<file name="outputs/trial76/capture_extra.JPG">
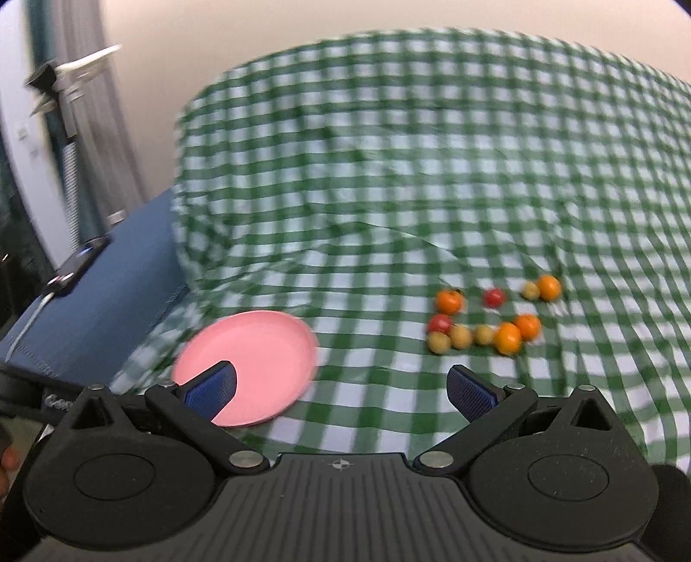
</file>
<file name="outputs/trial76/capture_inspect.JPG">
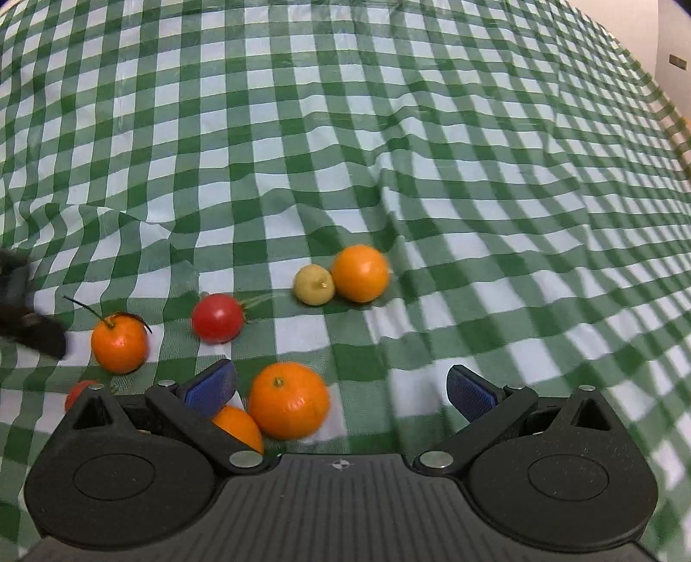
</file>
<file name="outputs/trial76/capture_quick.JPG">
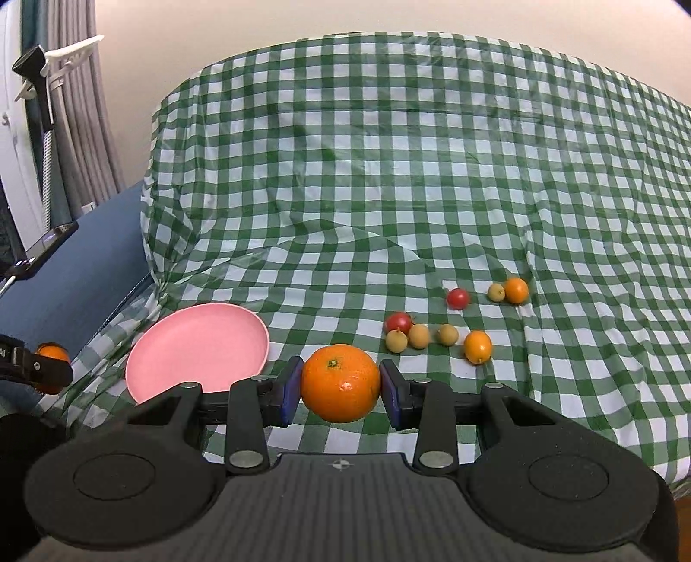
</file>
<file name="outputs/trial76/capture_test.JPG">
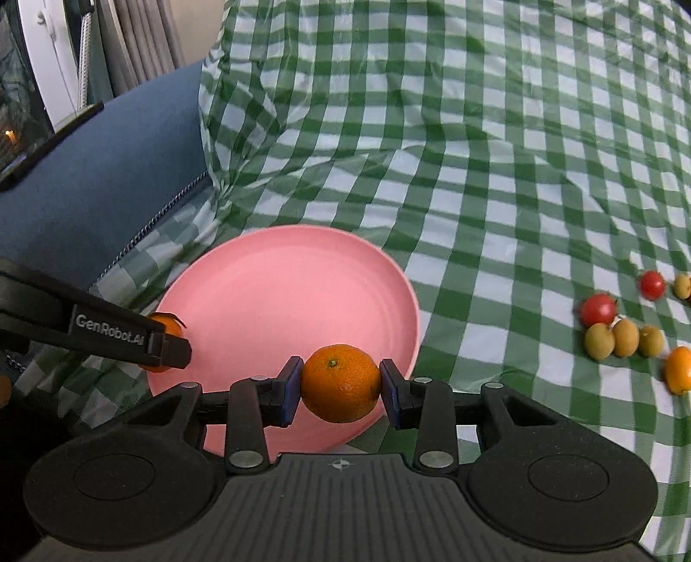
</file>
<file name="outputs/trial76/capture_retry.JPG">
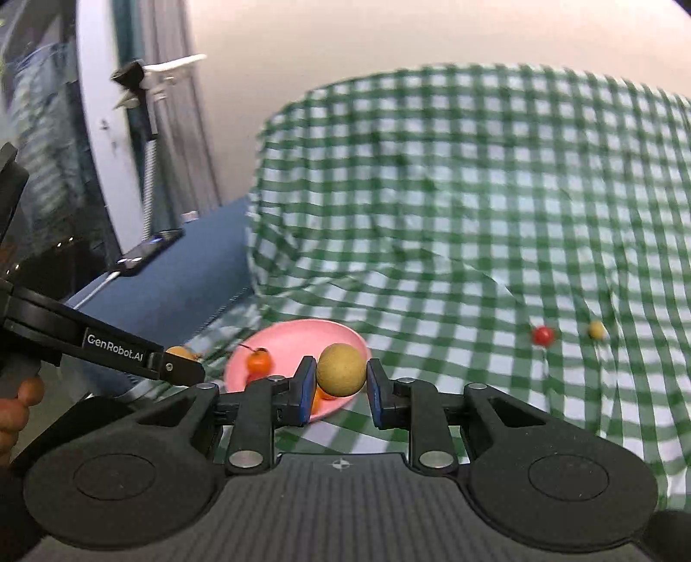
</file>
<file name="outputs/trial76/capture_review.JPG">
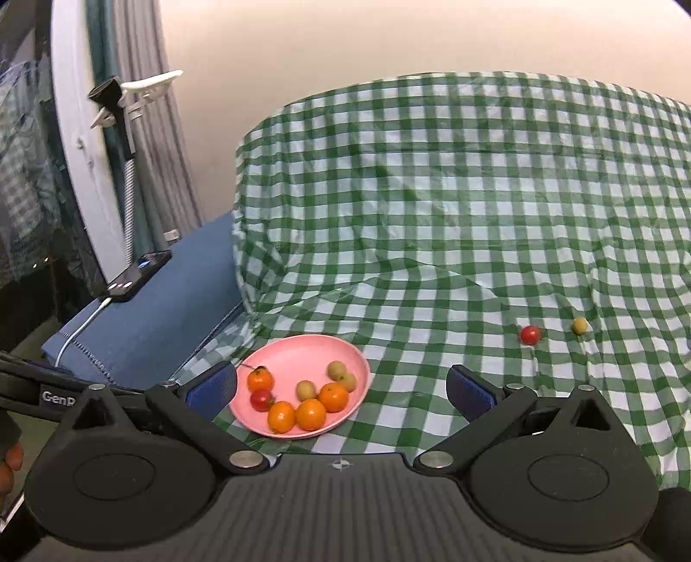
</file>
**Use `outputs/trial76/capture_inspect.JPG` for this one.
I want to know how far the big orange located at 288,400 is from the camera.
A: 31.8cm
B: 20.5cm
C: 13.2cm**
C

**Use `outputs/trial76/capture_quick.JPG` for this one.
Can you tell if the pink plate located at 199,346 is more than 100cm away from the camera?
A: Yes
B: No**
B

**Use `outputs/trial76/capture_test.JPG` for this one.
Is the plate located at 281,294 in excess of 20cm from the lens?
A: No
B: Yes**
B

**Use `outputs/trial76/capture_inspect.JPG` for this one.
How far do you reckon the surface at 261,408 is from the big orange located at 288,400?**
1.3cm.

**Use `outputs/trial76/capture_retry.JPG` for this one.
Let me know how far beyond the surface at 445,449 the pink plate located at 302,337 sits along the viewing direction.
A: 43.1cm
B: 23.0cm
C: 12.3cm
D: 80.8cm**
A

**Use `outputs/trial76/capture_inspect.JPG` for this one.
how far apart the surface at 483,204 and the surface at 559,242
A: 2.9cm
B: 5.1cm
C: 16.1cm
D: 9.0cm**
D

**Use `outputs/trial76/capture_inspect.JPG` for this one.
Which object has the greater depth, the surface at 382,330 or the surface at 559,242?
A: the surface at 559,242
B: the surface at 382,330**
A

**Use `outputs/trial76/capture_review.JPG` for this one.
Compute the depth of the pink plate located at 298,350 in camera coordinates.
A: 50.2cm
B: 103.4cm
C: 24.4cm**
A

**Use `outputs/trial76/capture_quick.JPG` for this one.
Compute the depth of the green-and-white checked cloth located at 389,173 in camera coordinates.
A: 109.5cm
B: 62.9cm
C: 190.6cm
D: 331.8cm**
B

